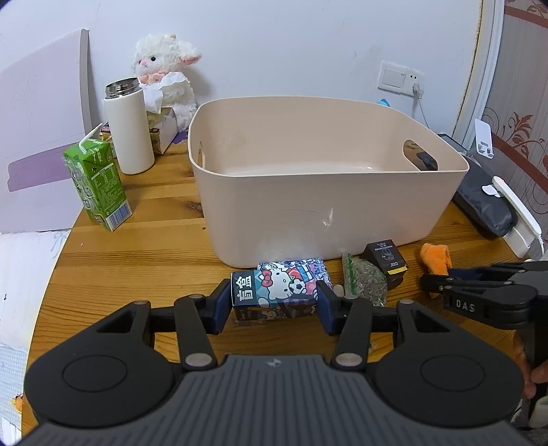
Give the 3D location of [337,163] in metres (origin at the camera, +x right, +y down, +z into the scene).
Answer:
(0.103, -0.099, 0.405)

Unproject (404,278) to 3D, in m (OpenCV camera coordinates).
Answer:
(0.145, 0.061, 0.255)

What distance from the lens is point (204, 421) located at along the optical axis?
3.9 cm

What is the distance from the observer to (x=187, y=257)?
26.3cm

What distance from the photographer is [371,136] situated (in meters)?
0.379

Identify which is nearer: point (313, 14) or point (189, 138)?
point (189, 138)

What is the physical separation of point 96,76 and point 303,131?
573 millimetres

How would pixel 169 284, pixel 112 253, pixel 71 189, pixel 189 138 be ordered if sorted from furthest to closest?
pixel 71 189
pixel 112 253
pixel 169 284
pixel 189 138

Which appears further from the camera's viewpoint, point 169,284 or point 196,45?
point 196,45

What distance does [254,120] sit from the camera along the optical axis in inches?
13.17

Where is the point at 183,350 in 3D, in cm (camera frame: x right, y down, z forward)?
(-2.6, 3.6, 6.3)

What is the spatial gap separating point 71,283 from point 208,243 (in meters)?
0.176

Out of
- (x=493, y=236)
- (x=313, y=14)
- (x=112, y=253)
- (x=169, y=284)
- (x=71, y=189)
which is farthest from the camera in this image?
(x=71, y=189)

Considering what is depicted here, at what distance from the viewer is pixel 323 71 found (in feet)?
1.912

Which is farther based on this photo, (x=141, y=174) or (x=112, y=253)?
(x=141, y=174)

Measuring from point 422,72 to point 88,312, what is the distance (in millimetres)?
947

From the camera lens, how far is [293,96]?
325 mm

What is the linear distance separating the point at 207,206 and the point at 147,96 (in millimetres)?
347

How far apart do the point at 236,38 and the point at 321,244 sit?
21.51 inches

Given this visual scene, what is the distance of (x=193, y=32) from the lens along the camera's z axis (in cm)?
45.8

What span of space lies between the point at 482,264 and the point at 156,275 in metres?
0.418

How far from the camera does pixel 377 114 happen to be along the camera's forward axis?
35.5 cm

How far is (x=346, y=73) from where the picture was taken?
23.37 inches
